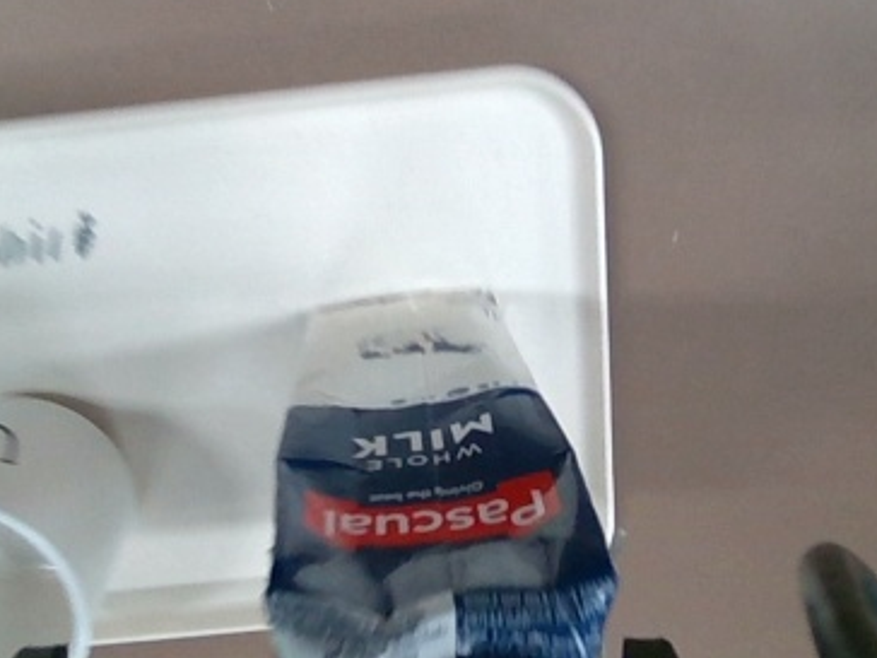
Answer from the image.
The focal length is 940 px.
1. In the photo, does the dark-blue milk at (442, 555) appear to the left of the hand?
no
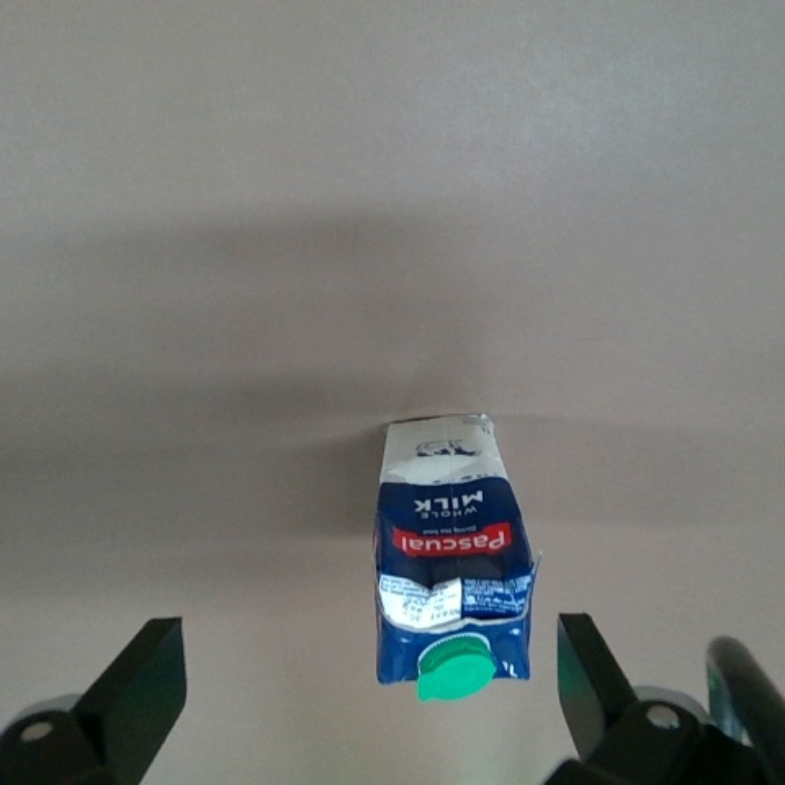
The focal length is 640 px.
2. In the photo, does the milk appear to the left of the hand?
no
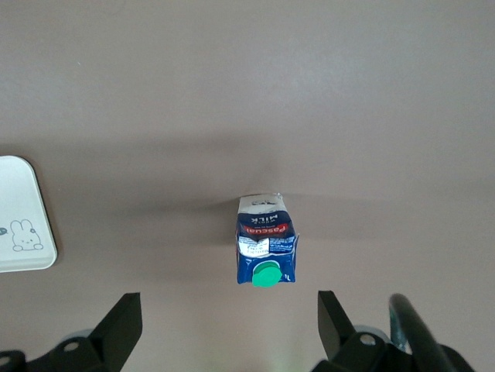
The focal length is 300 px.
3. In the photo, does the milk appear to the left of the hand?
no
